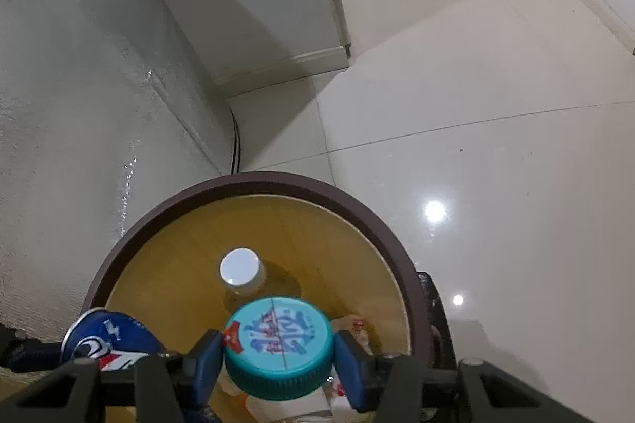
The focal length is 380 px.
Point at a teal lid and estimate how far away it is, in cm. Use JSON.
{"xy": [277, 340], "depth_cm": 12.8}
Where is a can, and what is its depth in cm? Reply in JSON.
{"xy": [112, 338], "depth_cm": 18.3}
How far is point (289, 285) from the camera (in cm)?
32.3
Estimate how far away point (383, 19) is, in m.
1.071
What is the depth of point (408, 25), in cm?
102.8
